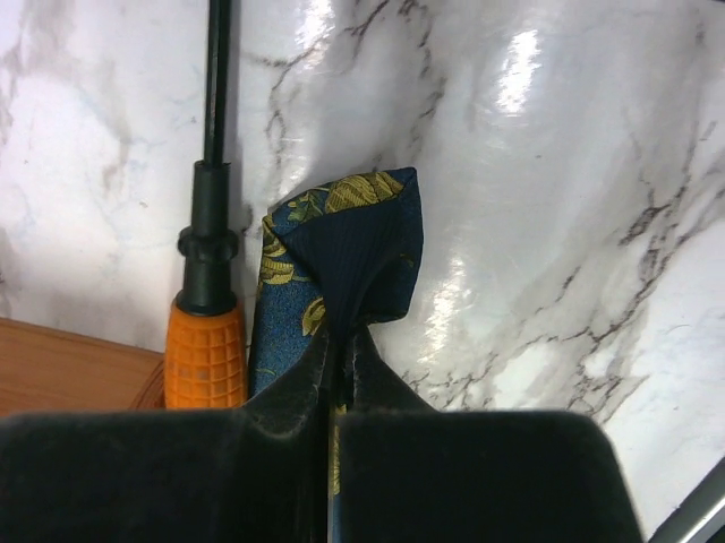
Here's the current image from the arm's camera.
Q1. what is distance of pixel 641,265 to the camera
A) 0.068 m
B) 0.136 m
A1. B)

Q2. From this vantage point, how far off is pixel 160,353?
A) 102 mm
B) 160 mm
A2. B)

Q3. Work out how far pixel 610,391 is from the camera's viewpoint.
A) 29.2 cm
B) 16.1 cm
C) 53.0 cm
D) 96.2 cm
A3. B)

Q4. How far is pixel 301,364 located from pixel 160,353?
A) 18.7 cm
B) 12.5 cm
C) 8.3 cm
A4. C)

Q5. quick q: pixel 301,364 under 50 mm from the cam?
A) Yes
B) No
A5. B)

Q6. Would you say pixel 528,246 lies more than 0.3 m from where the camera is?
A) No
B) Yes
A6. A)

